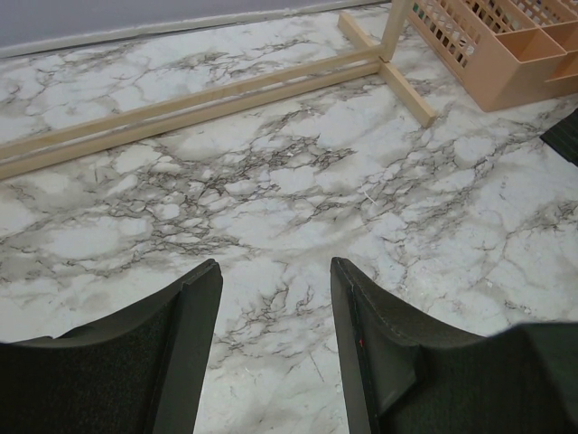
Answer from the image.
How far back from the lens is pixel (99, 18)?
[A] 28.2cm
[B] 57.6cm
[B]
Give the 3D distance separating pixel (466, 324) and pixel (452, 220).
[A] 13.0cm
[B] 45.9cm
[C] 24.4cm
[D] 6.9cm
[A]
Of pixel (452, 220) and pixel (231, 380), which one is farther from the camera?
[A] pixel (452, 220)
[B] pixel (231, 380)
[A]
Which is nearer in depth, pixel (111, 327) or pixel (107, 287)?
[A] pixel (107, 287)
[B] pixel (111, 327)
[B]
